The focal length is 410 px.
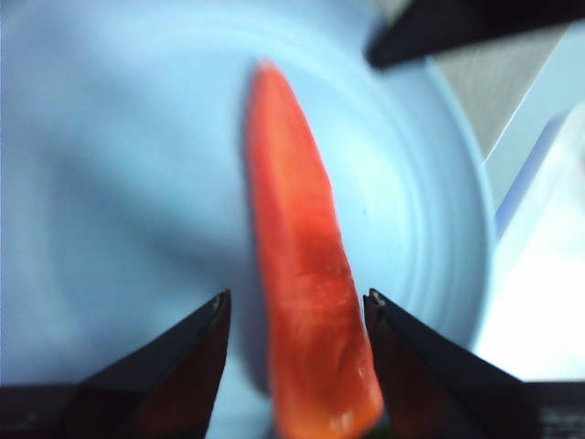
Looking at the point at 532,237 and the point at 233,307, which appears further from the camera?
the point at 532,237

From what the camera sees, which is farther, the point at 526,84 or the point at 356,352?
the point at 526,84

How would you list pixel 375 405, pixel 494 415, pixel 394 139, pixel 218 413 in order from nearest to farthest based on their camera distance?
pixel 494 415
pixel 375 405
pixel 218 413
pixel 394 139

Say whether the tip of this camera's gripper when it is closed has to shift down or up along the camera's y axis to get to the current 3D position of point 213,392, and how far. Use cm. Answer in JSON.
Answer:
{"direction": "down", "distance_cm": 1.9}

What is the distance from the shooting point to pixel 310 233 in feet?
0.660

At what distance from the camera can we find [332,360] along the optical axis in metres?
0.190

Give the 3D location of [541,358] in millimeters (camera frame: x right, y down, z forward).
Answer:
(164, 94, 283)

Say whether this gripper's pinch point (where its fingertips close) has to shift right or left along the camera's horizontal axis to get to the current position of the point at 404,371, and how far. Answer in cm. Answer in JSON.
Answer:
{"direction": "right", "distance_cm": 2.5}

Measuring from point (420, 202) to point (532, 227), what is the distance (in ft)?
0.366

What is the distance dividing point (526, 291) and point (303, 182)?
0.187m

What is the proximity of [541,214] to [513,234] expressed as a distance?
0.109 ft

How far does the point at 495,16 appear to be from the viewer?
4.77 inches

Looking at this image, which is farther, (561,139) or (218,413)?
(561,139)

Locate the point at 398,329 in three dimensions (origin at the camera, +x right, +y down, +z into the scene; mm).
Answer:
(24, 27, 102)

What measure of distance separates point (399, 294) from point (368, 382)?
5.5 cm

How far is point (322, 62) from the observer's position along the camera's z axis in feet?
0.719

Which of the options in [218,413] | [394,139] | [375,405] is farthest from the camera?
[394,139]

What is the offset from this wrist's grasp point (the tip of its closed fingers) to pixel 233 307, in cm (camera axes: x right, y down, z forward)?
(-3.3, 1.7, 7.4)

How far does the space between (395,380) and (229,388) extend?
0.129 metres

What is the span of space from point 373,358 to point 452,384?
0.048 metres

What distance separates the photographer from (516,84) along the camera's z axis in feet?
1.038

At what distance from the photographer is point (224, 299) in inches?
4.92

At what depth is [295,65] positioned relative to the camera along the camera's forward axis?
0.708ft

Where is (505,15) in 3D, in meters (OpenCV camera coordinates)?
(0.059, -0.059, 0.120)

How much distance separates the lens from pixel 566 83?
1.110 feet

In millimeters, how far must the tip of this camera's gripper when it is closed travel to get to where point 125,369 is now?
59

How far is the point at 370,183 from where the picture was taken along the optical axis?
0.226 metres
